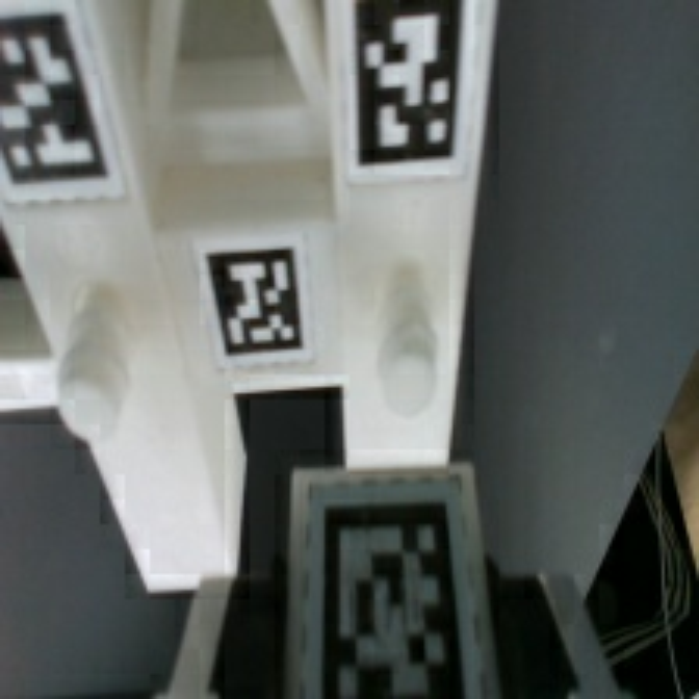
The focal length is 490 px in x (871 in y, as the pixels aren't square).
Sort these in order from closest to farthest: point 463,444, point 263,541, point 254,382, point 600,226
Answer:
1. point 254,382
2. point 600,226
3. point 463,444
4. point 263,541

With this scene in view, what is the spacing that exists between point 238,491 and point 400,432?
65 mm

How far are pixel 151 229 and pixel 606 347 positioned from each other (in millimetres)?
272

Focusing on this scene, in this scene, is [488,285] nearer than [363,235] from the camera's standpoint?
No

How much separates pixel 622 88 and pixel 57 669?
505 millimetres

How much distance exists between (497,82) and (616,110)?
5.7 centimetres

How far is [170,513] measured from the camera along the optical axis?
0.154m

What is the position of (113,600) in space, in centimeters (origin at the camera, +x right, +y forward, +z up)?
(-19.2, 39.5, -11.6)

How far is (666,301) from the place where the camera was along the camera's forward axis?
0.932 feet

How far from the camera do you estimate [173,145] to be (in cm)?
11.1

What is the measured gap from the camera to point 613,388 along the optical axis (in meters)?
0.316

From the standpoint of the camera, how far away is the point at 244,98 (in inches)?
4.35

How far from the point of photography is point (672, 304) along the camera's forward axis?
28.5cm

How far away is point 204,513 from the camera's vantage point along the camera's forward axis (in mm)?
156

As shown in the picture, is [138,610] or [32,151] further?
[138,610]

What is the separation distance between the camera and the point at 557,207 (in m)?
0.246

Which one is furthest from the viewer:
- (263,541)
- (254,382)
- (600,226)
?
(263,541)

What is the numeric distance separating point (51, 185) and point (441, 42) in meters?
0.082

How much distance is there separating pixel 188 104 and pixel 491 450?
0.272 m

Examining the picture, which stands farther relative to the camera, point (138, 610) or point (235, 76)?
point (138, 610)

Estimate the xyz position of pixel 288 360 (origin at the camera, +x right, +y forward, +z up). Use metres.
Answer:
(-0.018, 0.132, -0.003)

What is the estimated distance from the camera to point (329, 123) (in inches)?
4.40

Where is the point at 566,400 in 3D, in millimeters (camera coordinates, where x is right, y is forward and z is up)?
(136, 318, -21)
